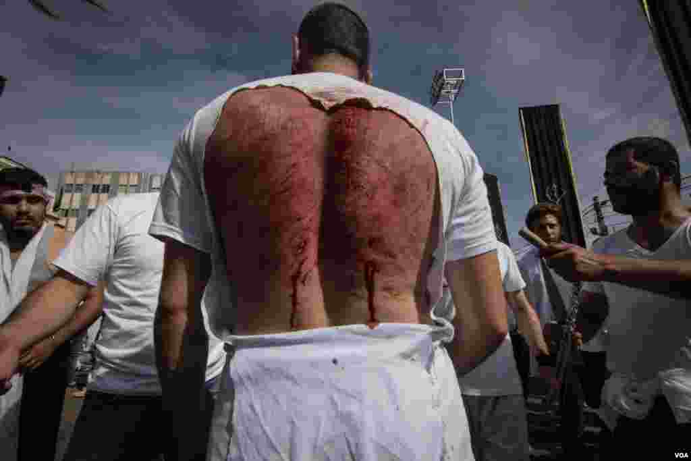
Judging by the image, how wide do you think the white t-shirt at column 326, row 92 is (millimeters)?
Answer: 520 millimeters.
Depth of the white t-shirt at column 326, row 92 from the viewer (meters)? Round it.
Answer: 0.74 meters.
